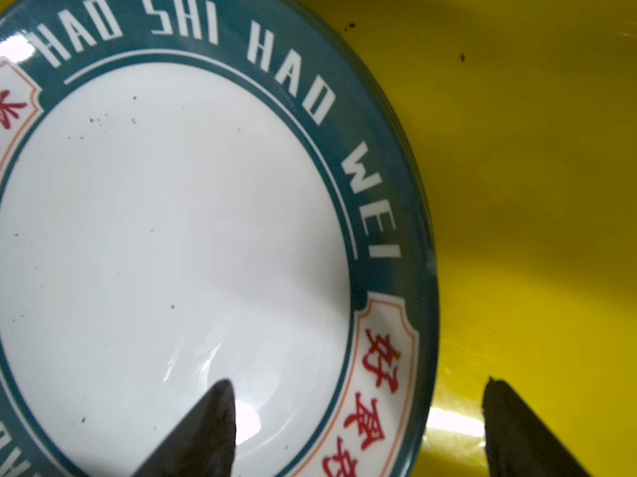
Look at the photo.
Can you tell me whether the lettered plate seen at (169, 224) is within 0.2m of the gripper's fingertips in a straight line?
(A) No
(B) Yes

B

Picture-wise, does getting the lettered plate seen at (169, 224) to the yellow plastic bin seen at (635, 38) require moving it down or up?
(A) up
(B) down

A

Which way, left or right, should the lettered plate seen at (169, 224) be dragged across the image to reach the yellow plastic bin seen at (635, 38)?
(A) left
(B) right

B

